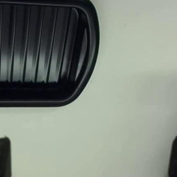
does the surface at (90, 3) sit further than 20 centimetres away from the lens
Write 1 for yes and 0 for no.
1
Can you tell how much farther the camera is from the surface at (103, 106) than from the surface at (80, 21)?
It's 8.9 centimetres deeper.
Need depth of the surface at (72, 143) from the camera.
Estimated at 50.7 centimetres.
